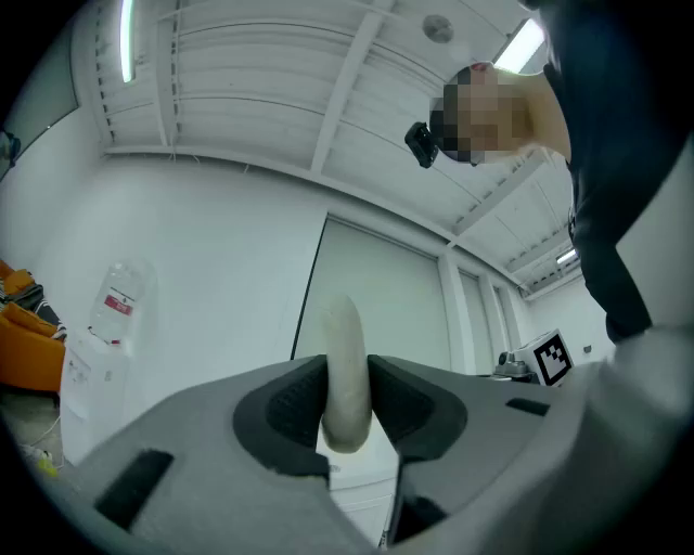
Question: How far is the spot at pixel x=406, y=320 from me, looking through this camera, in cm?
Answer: In camera coordinates, the spot at pixel x=406, y=320 has a depth of 146.3 cm.

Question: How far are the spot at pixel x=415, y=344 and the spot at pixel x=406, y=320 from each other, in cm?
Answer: The straight-line distance between the spot at pixel x=415, y=344 and the spot at pixel x=406, y=320 is 24.0 cm.

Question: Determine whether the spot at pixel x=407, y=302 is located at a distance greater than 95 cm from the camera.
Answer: yes

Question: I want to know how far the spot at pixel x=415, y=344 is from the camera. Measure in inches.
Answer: The distance from the camera to the spot at pixel x=415, y=344 is 54.5 in.

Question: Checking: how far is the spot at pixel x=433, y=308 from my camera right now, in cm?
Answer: Seen from the camera, the spot at pixel x=433, y=308 lies at a depth of 165.9 cm.

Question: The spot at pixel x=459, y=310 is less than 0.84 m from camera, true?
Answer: no

